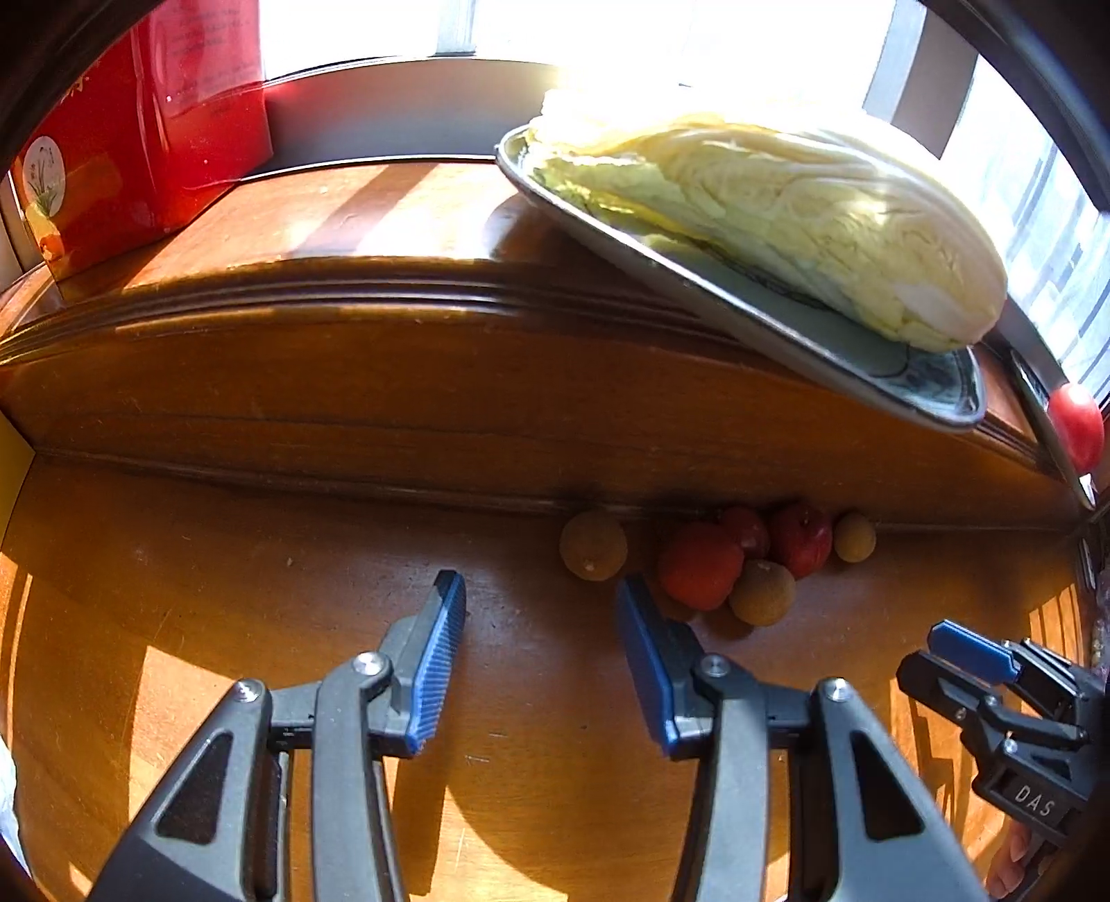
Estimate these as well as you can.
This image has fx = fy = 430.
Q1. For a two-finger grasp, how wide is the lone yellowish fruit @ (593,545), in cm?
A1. 2.4 centimetres

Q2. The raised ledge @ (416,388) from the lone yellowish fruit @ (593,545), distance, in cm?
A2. 7.6 centimetres

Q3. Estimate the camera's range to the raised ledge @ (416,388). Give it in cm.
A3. 11.5 centimetres

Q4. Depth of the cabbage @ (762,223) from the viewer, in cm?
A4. 7.4 centimetres

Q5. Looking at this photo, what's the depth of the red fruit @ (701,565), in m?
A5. 0.135 metres

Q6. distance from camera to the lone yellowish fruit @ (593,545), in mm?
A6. 142 millimetres

